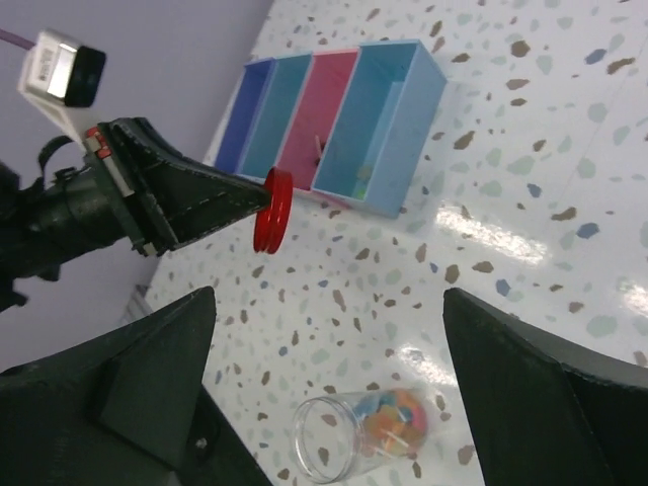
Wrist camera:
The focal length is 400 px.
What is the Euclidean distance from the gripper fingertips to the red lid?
My estimate: 131mm.

